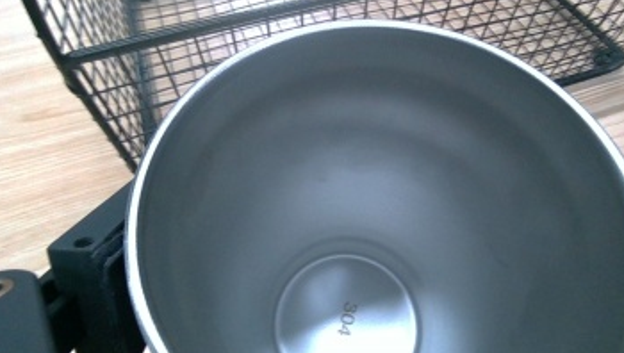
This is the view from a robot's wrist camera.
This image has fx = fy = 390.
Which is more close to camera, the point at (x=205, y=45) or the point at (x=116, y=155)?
The point at (x=116, y=155).
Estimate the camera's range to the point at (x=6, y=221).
About 8.2 in from the camera.
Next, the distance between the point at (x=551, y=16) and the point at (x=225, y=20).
Estimated: 11.2 in.
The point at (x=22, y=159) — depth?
9.0 in, roughly.
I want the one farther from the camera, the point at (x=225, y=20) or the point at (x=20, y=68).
Farther: the point at (x=20, y=68)
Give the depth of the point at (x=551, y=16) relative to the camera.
The camera is 11.7 in from the point at (x=551, y=16).
